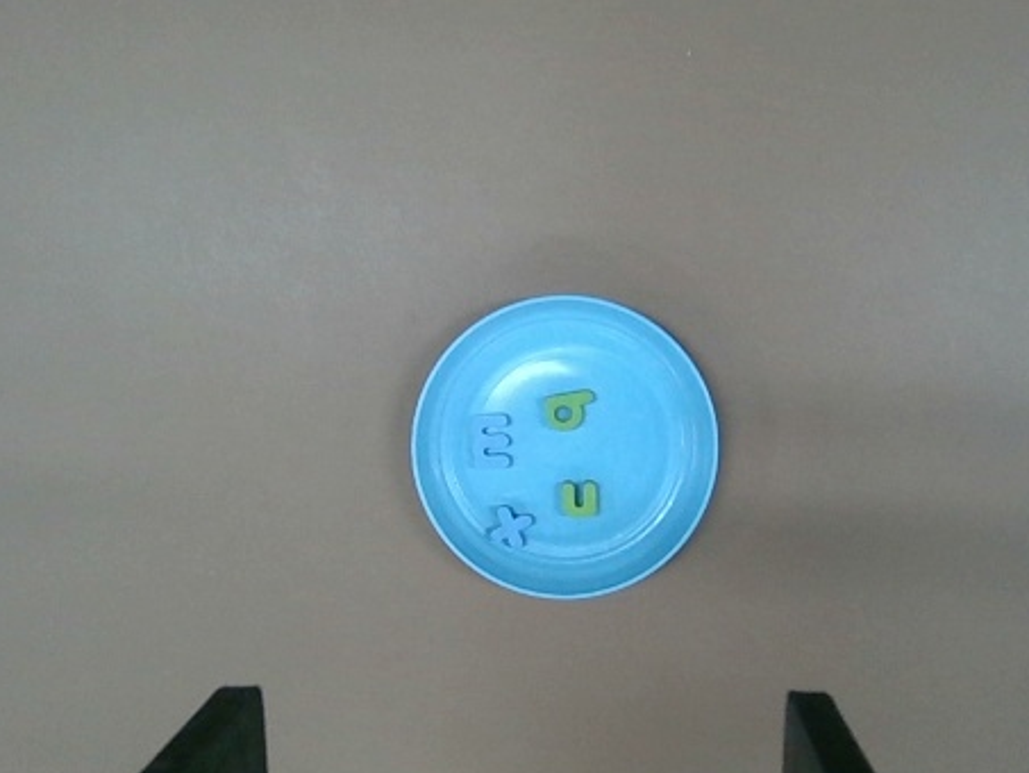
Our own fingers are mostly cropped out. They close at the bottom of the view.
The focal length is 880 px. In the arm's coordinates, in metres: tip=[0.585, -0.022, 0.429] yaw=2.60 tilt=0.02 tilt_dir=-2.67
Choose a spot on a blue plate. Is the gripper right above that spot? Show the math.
Blue plate: pixel (564, 433)
Where the gripper would land: (558, 454)
Gap right in the image: about 0.004 m
Gap up in the image: about 0.014 m
Image right, in the arm's axes = (cos(yaw), sin(yaw)) = (cos(2.60), sin(2.60)) = (-0.857, 0.516)
Image up, in the arm's axes = (-sin(yaw), cos(yaw)) = (-0.516, -0.857)
Move = gap right * image right + gap up * image up = 0.004 * (-0.857, 0.516) + 0.014 * (-0.516, -0.857) = (-0.011, -0.010) m
Target = tip + move = (0.585, -0.022) + (-0.011, -0.010) = (0.574, -0.032) m
Distance to move = sqrt((-0.011)^2 + (-0.010)^2) = 0.015 m
Lined up (within 0.02 m)? 0.015 < 0.02, so yes
